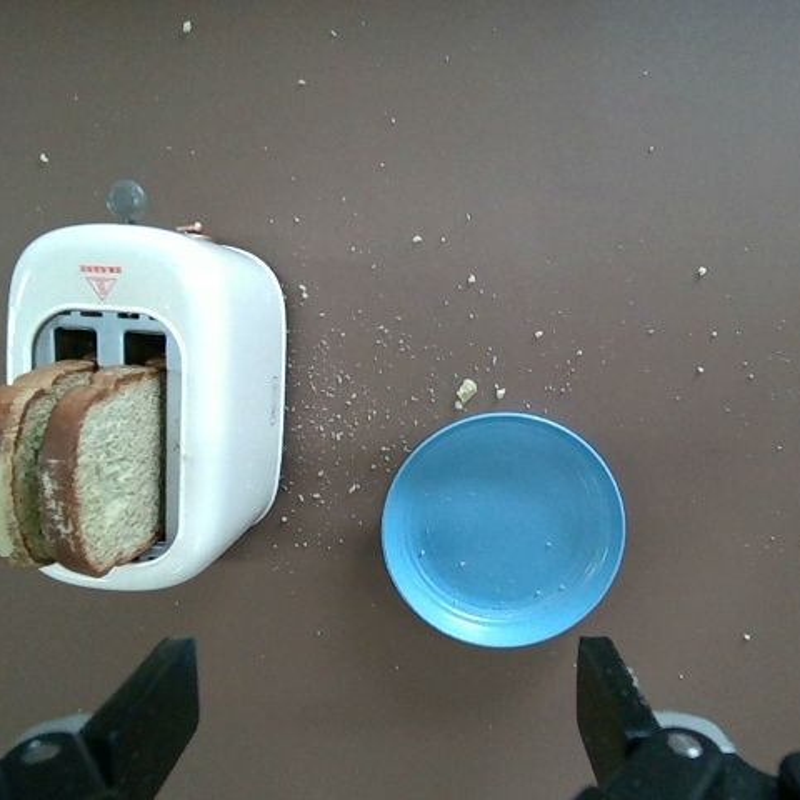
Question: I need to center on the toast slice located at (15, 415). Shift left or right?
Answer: Left, that's it.

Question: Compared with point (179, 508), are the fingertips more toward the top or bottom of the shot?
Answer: The fingertips are closer to the bottom edge than point (179, 508).

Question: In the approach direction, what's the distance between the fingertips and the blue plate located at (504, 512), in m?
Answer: 0.372 m more.

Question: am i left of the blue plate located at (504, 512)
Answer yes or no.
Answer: Yes.

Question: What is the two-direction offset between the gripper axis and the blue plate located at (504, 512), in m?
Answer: Shift 0.071 m right and 0.058 m down.

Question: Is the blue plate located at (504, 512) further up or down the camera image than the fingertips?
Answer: In the camera image, the blue plate located at (504, 512) appears further up.

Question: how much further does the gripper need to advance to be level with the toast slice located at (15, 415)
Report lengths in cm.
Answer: About 15.2 cm, forward only.

